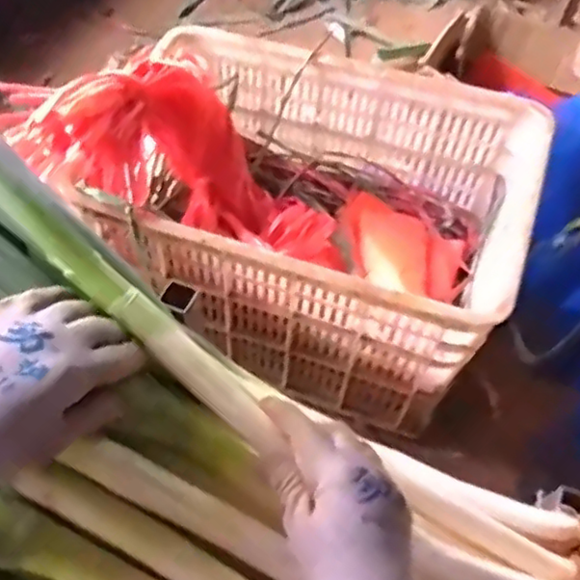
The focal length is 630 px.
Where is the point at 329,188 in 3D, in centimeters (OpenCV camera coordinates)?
(5.4, -14.5, 95.0)

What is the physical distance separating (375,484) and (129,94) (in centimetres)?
56.9

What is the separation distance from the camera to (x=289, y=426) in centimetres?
39.1

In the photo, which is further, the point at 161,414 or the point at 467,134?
the point at 467,134

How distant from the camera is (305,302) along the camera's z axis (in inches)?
29.43

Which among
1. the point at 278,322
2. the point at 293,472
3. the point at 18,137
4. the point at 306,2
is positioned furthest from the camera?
the point at 306,2

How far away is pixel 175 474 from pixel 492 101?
0.664m

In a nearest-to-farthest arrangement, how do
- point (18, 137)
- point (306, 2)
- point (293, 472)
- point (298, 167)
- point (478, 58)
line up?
point (293, 472) → point (18, 137) → point (298, 167) → point (478, 58) → point (306, 2)

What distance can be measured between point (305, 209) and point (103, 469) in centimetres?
57.0

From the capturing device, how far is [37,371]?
1.007ft

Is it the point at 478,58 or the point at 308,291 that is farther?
the point at 478,58

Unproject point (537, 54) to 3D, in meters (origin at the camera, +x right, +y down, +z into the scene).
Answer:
(0.414, -0.395, 1.171)

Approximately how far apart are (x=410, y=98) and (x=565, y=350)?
41.9 centimetres

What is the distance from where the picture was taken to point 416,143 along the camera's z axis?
0.916 metres

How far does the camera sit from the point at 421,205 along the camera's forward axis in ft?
3.178

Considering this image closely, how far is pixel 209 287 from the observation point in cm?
77.8

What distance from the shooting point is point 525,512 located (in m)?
0.494

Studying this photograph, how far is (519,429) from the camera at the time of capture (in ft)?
2.919

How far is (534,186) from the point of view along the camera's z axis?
0.739 m

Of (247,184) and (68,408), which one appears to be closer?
(68,408)

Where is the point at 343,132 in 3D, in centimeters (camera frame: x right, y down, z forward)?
(7.3, -22.1, 93.9)

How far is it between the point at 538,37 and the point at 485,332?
2.327 ft
